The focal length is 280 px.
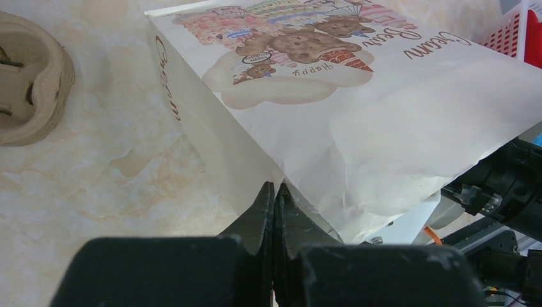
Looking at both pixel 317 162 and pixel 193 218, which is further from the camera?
pixel 193 218

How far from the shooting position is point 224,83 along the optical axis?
169 millimetres

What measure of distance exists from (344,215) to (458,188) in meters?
0.124

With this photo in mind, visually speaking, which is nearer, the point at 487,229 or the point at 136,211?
the point at 136,211

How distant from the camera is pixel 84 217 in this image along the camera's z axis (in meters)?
0.290

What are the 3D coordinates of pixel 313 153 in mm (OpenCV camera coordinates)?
(17, 0, 121)

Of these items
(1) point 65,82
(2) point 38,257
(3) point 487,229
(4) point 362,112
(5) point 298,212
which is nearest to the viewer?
(5) point 298,212

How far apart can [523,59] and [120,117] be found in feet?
1.940

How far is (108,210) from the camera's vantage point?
29.9 cm

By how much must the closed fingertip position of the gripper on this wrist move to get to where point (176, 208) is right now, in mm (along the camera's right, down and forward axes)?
(-117, 46, 176)

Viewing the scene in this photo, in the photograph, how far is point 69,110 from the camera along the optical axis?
0.956 feet

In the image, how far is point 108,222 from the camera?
0.977 ft

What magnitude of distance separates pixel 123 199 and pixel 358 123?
0.919 feet

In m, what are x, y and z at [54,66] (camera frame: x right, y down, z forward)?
(-0.185, -0.073, 0.228)

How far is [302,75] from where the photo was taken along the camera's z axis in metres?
0.166

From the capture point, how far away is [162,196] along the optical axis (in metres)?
0.320

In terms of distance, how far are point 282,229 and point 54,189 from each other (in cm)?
30.3

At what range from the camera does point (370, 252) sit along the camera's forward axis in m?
0.033

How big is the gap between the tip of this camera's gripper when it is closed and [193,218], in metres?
0.215

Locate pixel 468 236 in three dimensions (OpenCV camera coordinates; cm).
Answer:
(36.0, 15.6, 51.1)

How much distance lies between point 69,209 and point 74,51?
6.68 inches

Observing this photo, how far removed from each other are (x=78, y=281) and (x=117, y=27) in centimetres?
36.2

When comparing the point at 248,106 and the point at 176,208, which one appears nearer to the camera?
the point at 248,106

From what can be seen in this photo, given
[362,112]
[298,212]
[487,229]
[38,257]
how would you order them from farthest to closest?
[487,229], [38,257], [362,112], [298,212]

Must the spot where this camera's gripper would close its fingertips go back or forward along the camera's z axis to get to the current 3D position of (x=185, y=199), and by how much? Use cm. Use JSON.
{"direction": "forward", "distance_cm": 18.0}

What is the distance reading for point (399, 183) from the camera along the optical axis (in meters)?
0.108

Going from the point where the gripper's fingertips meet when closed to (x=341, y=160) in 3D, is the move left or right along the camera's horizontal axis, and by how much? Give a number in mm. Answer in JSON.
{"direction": "right", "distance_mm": 28}
